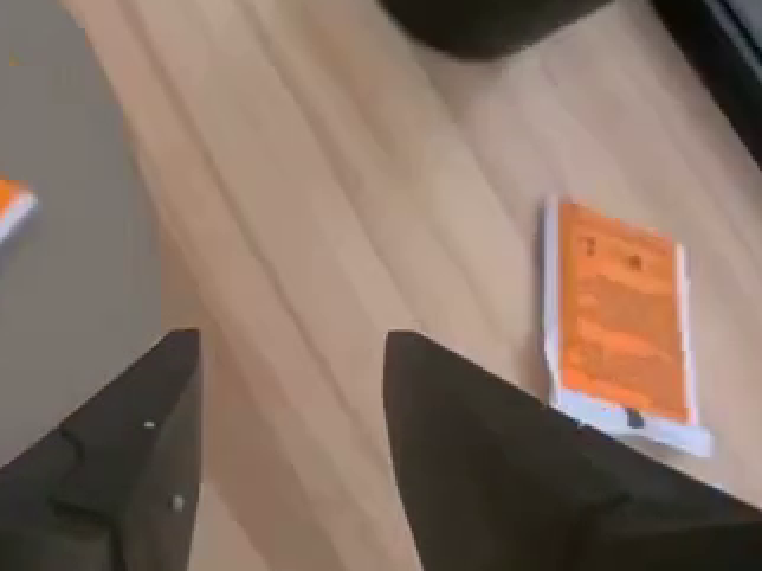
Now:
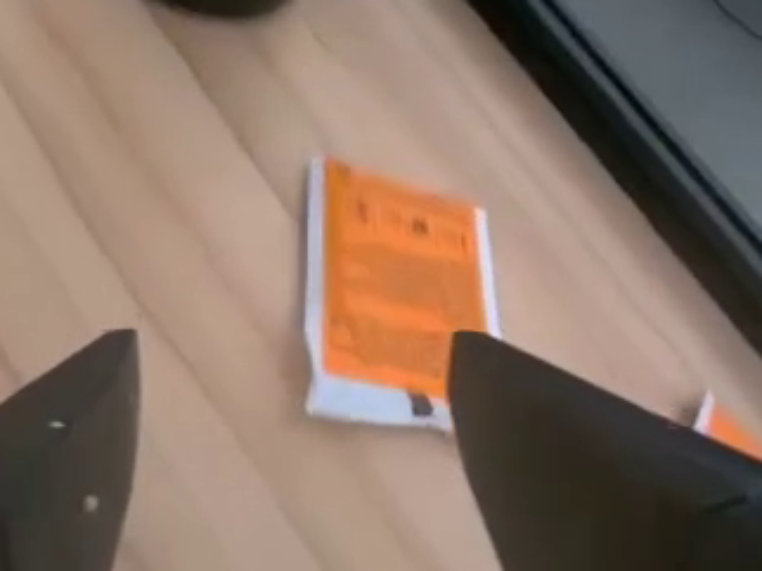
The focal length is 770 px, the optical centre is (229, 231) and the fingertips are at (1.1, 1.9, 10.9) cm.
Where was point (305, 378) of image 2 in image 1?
[545, 390]
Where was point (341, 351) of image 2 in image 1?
[574, 369]
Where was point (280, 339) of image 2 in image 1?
[523, 354]
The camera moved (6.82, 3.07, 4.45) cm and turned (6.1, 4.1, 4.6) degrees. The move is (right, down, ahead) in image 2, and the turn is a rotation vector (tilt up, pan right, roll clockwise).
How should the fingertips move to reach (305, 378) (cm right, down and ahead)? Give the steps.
Same point in image 1: (545, 390)
Lens distortion: small
Without the rotation = (545, 390) rotated by (-6.1, -4.1, -4.6) degrees = (504, 448)
Shift in x = 504 - 305 = 199 px
Pixels from centre = 504 - 229 = 275 px
Depth = (focal length * move right - pixels from centre * move ahead) / shift = (770 * 6.82 - 275 * 4.45) / 199 = (5251.4 - 1223.75) / 199 = 4027.65 / 199 = 20.2 cm
Right of the camera = (x - centre x) * depth / focal length = (305 - 229) * 20.2 / 770 = 2.0 cm
Down from the camera = (y - centre y) * depth / focal length = (378 - 231) * 20.2 / 770 = 3.9 cm
From the fingertips = (right, down, depth) - fingertips = (2.0, 3.9, 20.2) - (1.1, 1.9, 10.9) = (0.9, 2.0, 9.3) cm
Between the fingers? no
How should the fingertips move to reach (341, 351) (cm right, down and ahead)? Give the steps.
Same point in image 1: (574, 369)
Lens distortion: small
Without the rotation = (574, 369) rotated by (-6.1, -4.1, -4.6) degrees = (530, 424)
Shift in x = 530 - 341 = 189 px
Pixels from centre = 530 - 229 = 301 px
Depth = (focal length * move right - pixels from centre * move ahead) / shift = (770 * 6.82 - 301 * 4.45) / 189 = (5251.4 - 1339.45) / 189 = 3911.95 / 189 = 20.7 cm
Right of the camera = (x - centre x) * depth / focal length = (341 - 229) * 20.7 / 770 = 3.0 cm
Down from the camera = (y - centre y) * depth / focal length = (351 - 231) * 20.7 / 770 = 3.2 cm
From the fingertips = (right, down, depth) - fingertips = (3.0, 3.2, 20.7) - (1.1, 1.9, 10.9) = (1.9, 1.3, 9.8) cm
Between the fingers? no
